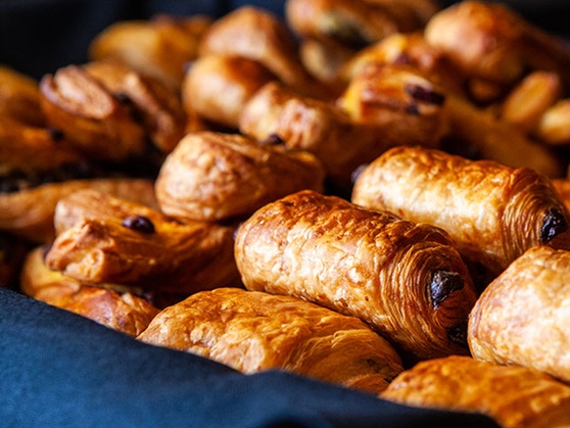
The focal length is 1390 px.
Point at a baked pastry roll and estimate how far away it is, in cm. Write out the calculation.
Position in the image: (277, 337)
Edge pixels: (158, 315), (399, 362)
Size in the image = √((399 - 158)² + (362 - 315)²) = 246 px
True size ≈ 7.5 cm
Depth = focal length × true size / size in the image = 1390 × 7.5 / 246 = 42.4 cm
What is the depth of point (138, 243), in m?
0.497
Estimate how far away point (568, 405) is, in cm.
37.6
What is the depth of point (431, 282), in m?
0.437
